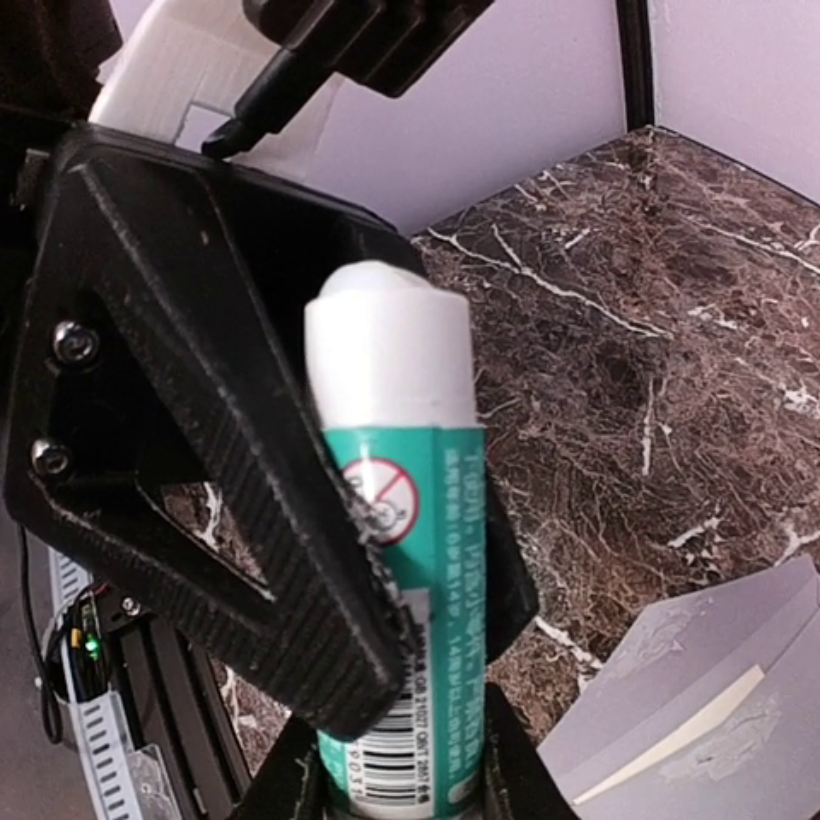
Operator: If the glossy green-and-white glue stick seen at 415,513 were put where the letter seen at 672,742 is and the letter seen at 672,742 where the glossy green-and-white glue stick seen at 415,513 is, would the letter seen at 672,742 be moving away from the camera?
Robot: No.
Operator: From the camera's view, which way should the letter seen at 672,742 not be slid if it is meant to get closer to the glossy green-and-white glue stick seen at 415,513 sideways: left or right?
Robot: Right.
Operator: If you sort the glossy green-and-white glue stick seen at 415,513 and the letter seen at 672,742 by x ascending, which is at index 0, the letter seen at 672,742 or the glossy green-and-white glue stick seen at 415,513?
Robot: The glossy green-and-white glue stick.
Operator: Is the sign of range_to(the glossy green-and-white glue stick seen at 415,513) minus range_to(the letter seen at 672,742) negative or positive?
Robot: Negative.
